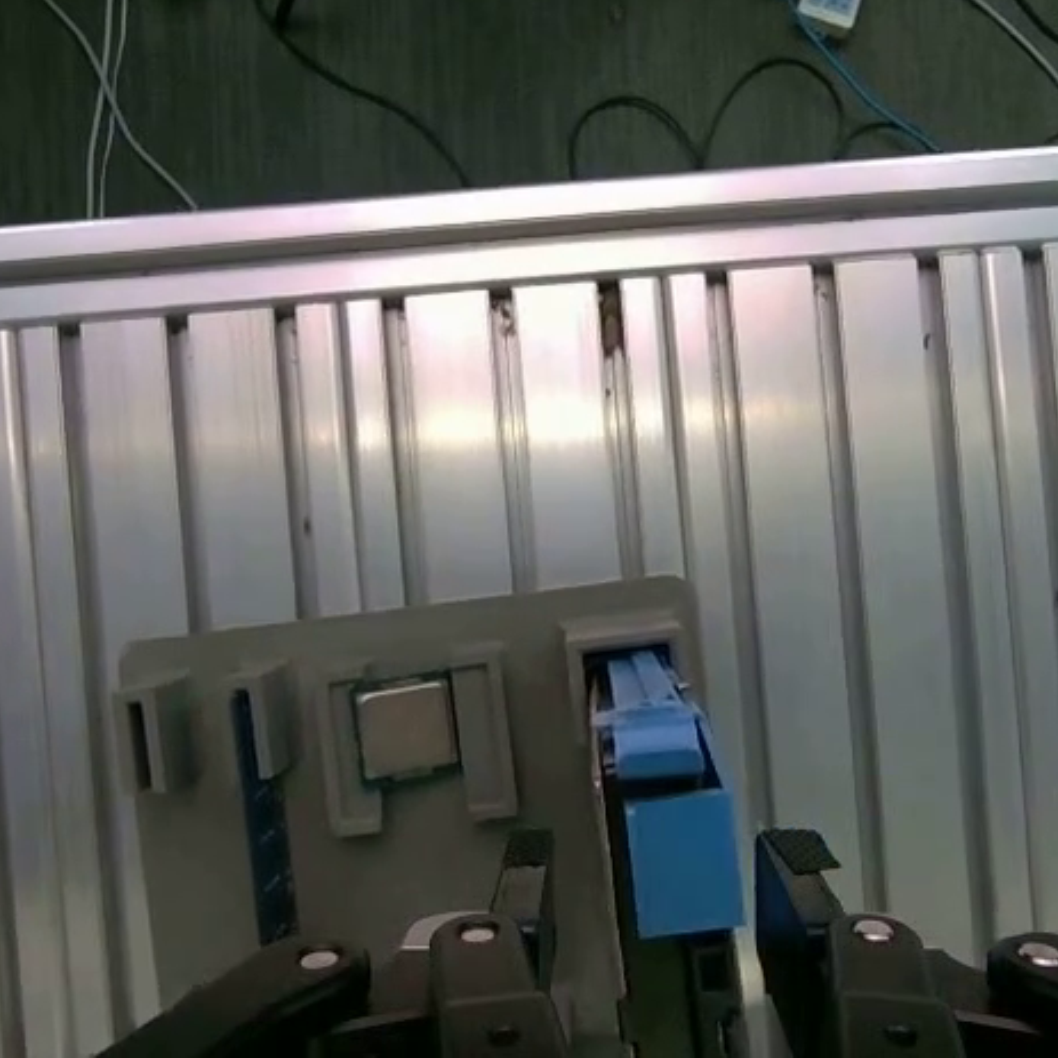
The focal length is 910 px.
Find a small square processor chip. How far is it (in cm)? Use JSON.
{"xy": [403, 727], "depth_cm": 31.4}
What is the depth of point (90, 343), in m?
0.331
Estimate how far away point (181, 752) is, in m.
0.312
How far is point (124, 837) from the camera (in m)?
0.328
